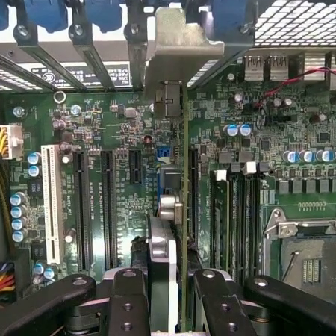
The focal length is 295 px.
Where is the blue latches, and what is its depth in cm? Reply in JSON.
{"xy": [45, 3], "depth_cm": 9.3}
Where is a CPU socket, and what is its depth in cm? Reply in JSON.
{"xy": [310, 258], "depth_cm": 22.8}
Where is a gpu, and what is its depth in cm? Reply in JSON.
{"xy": [164, 253], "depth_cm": 12.2}
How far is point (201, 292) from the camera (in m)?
0.09
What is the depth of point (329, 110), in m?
0.22
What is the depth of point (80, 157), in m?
0.21
